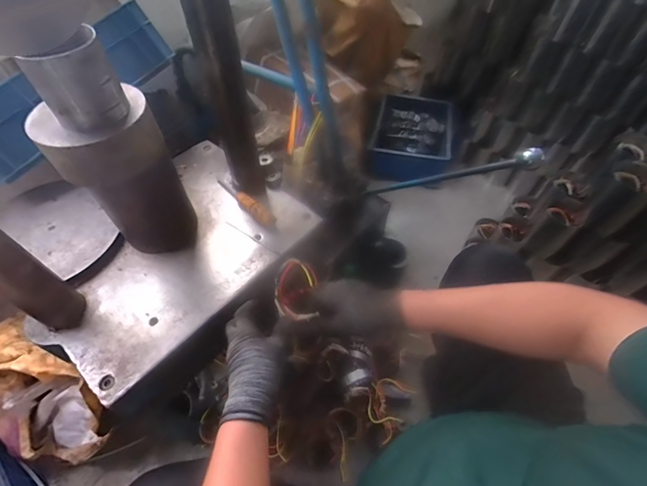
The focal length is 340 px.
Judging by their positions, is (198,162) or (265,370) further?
(198,162)

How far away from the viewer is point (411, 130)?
52.76 inches

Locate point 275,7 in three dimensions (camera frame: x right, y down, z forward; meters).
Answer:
(-0.081, -0.396, 0.574)

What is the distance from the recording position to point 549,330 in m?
0.411

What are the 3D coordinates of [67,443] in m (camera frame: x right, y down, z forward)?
(-0.571, 0.445, 0.758)

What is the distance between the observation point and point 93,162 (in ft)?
1.421

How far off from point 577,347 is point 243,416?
0.395 meters

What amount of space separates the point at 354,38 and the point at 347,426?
112.5 centimetres

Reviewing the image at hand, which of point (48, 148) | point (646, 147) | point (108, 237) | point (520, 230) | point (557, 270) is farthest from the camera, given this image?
point (520, 230)

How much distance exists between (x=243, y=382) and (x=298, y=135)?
52.8 cm

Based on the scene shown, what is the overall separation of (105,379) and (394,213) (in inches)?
35.22

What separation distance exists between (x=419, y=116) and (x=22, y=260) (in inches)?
51.54

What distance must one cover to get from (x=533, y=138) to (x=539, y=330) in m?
0.935

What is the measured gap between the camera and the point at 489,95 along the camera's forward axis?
1.153 metres

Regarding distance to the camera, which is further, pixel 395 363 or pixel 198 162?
pixel 395 363

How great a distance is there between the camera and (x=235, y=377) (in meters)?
0.431

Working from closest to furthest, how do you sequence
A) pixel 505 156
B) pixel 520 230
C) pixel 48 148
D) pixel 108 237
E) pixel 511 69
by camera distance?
1. pixel 48 148
2. pixel 108 237
3. pixel 520 230
4. pixel 511 69
5. pixel 505 156

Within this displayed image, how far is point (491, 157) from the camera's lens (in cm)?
124.6

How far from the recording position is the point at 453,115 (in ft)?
4.244

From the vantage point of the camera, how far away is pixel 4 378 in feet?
2.404

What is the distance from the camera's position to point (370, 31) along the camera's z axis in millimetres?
1057

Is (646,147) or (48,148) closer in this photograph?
(48,148)

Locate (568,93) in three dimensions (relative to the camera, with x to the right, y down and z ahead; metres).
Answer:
(0.672, -0.410, 0.933)
